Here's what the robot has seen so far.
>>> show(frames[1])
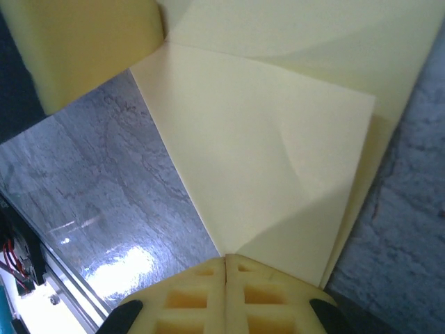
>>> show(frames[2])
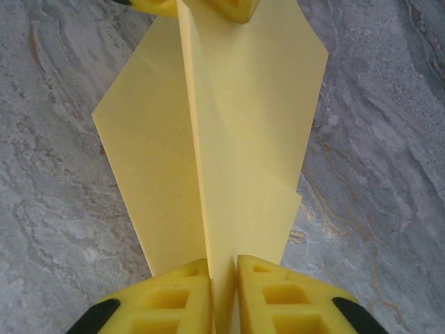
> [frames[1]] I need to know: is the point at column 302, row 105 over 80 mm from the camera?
No
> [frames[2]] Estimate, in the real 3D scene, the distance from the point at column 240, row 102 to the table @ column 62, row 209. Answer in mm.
Approximately 84 mm
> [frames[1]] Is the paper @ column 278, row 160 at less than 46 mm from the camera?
No
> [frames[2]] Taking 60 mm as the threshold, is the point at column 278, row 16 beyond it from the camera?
Yes
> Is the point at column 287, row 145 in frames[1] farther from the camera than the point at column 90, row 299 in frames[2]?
No
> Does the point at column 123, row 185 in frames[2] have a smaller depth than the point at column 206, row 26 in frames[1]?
No
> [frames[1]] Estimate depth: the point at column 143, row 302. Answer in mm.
Approximately 63 mm
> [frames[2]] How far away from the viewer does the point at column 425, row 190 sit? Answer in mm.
Approximately 153 mm
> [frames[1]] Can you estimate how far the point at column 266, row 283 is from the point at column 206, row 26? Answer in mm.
Approximately 70 mm
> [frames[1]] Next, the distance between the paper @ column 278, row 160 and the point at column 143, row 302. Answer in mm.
Approximately 47 mm
